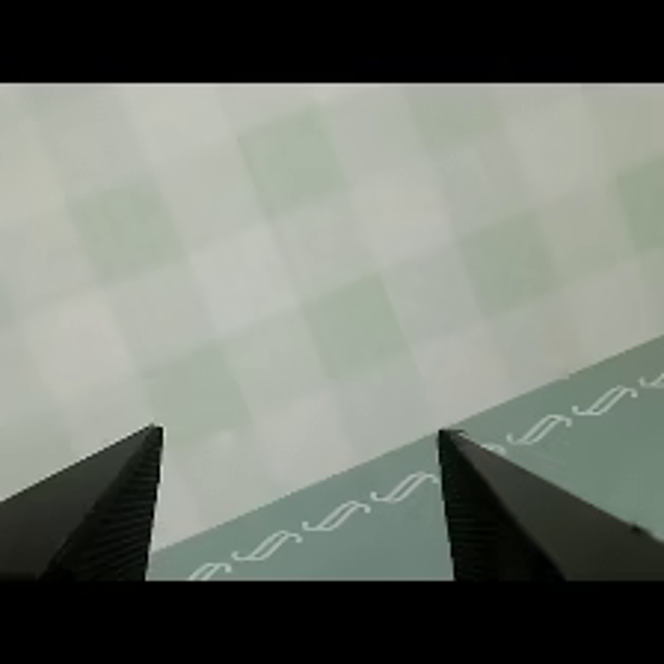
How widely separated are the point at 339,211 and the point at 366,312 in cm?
4.7

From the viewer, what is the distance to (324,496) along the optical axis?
0.33 m

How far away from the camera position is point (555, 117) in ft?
1.08

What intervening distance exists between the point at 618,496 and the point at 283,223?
0.21 m

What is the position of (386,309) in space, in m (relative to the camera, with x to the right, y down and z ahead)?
(0.036, -0.016, 0.328)

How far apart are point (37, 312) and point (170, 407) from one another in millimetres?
71

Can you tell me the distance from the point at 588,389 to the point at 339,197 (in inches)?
5.91

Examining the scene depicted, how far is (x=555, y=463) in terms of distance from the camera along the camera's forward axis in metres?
0.34

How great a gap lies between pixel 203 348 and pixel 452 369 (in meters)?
0.12

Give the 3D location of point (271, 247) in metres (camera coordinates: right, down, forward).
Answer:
(-0.017, -0.043, 0.320)

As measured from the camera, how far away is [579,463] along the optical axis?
13.46 inches

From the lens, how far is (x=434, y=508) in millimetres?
337

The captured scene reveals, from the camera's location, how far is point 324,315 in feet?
1.07

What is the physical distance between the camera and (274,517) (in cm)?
33.0

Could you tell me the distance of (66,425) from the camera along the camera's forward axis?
1.041ft

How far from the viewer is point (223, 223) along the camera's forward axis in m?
0.32

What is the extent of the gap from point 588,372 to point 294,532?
159mm

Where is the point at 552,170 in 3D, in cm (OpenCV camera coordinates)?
(11.3, -8.0, 33.0)
